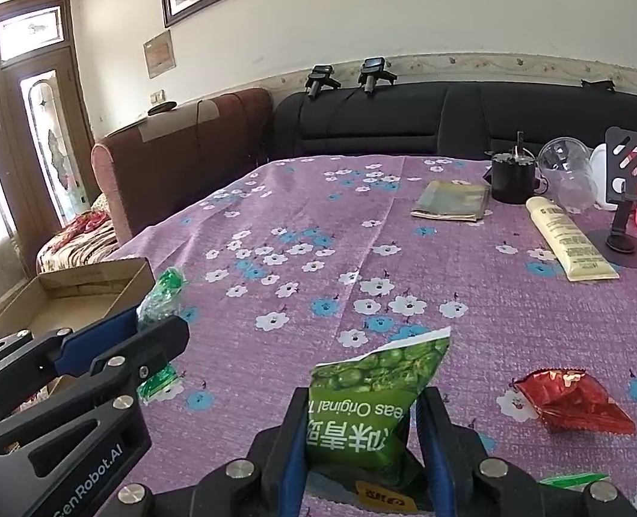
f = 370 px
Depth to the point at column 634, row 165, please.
Around 250 mm.
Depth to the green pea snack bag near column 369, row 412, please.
Around 92 mm.
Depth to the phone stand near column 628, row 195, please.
Around 257 mm.
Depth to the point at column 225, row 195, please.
Around 613 mm.
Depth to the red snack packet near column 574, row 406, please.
Around 135 mm.
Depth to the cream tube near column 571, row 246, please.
Around 273 mm.
